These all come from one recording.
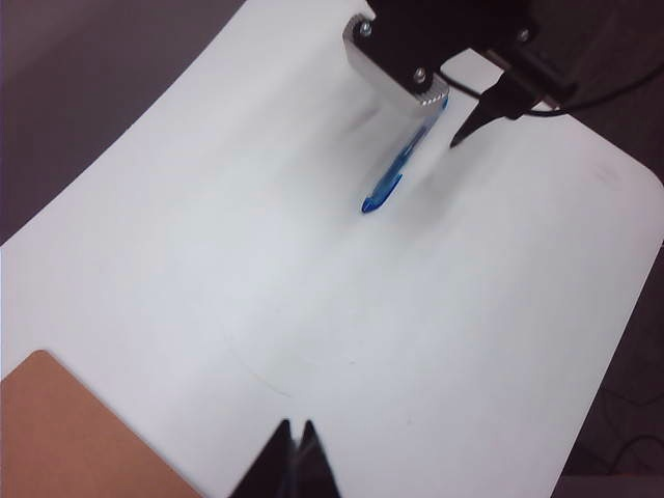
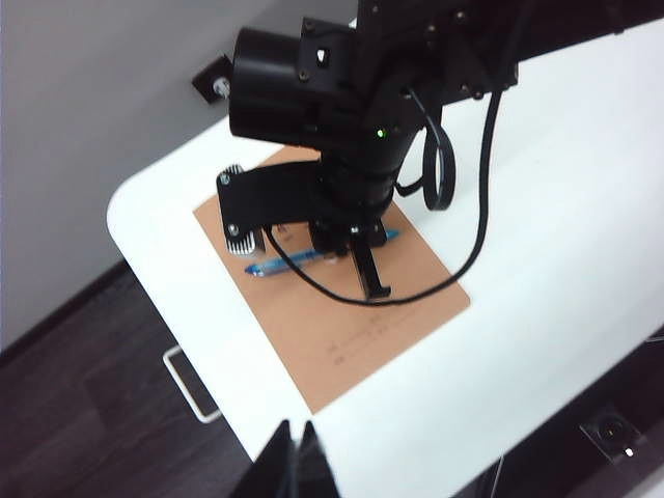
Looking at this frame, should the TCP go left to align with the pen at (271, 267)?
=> yes
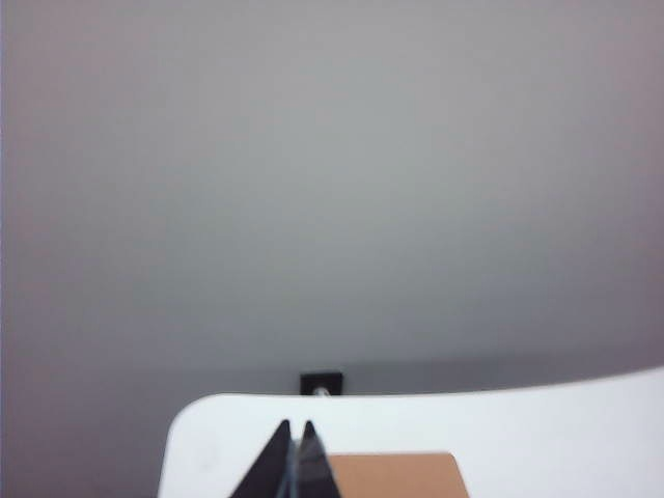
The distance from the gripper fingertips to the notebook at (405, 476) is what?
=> 15.0 in
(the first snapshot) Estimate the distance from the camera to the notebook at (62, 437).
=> 12.4 in
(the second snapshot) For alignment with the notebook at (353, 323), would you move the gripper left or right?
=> right
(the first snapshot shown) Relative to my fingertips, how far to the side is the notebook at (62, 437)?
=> left 7.0 in
